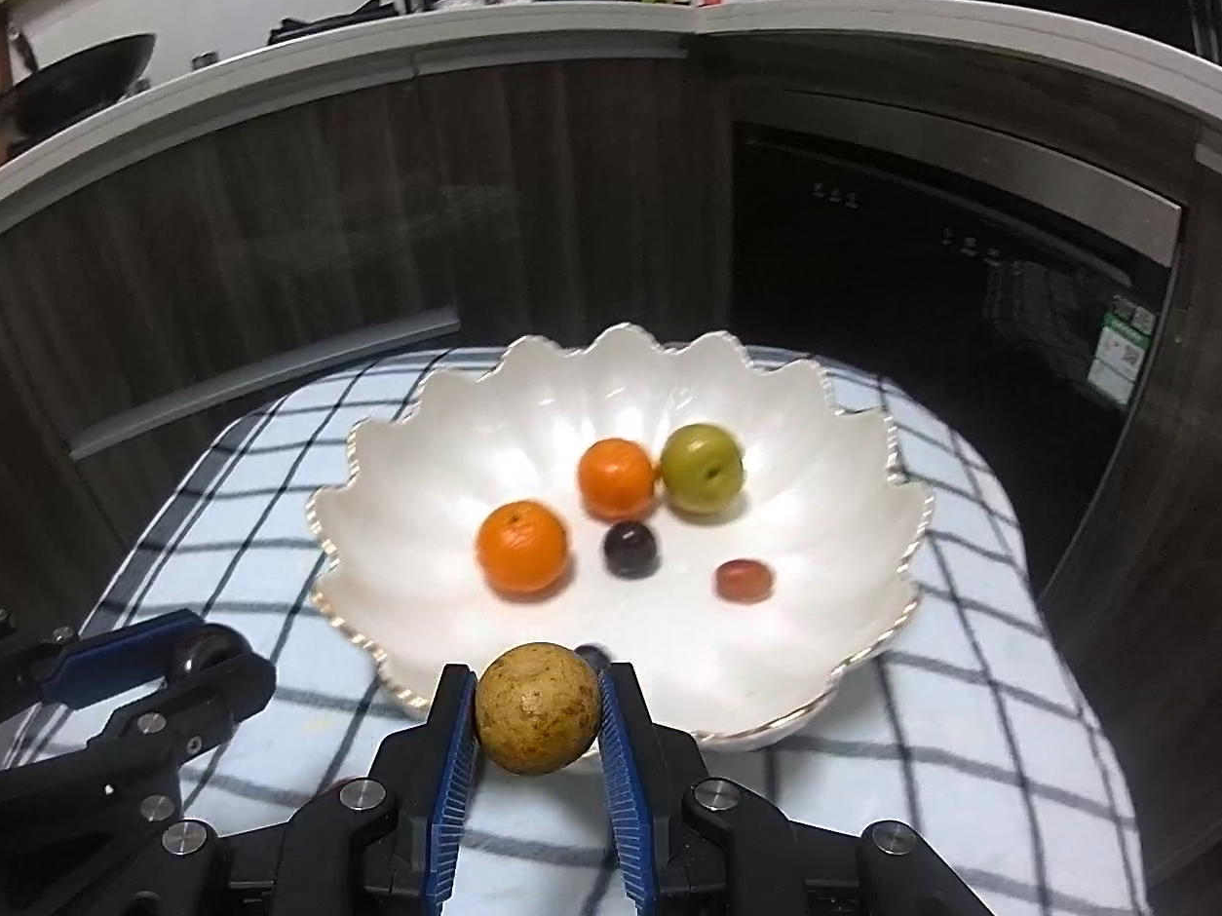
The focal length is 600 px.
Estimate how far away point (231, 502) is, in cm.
38.3
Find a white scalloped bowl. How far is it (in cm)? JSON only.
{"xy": [827, 510], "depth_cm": 28.2}
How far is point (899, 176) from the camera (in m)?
0.437
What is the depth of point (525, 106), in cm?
60.0
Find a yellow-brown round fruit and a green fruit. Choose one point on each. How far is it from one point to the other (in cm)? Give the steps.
Yellow-brown round fruit: pixel (535, 703), depth ≈ 10.5 cm
Green fruit: pixel (703, 461), depth ≈ 29.6 cm
Offset in the image plane ≈ 10.6 cm
Depth offset = 29.6 − 10.5 = 19.1 cm
Total distance = √(offset in the image plane² + depth offset²) = √(10.6² + 19.1²) = 21.8 cm
